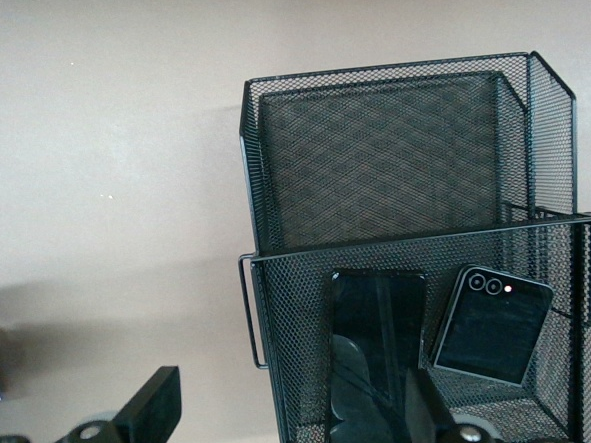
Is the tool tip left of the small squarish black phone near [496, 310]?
Yes.
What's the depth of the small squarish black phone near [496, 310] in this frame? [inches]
About 11.1 in.
